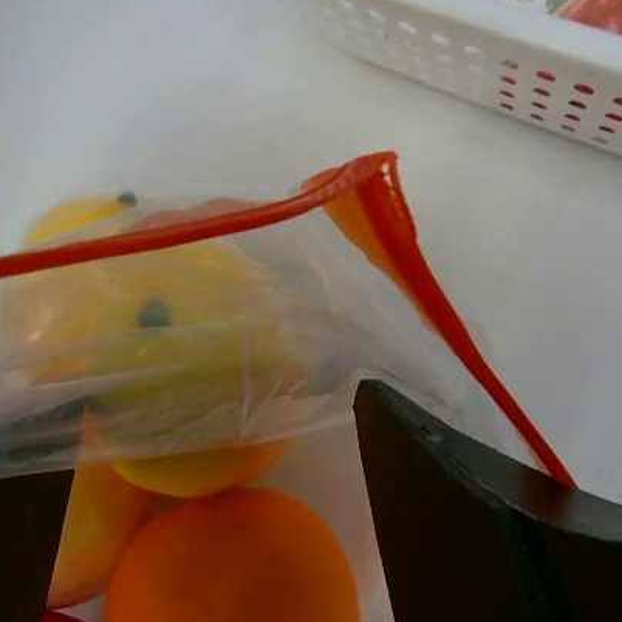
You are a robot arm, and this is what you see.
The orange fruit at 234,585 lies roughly 2.1in from the fingertips.
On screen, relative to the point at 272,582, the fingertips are higher.
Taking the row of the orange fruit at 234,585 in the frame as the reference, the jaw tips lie above it.
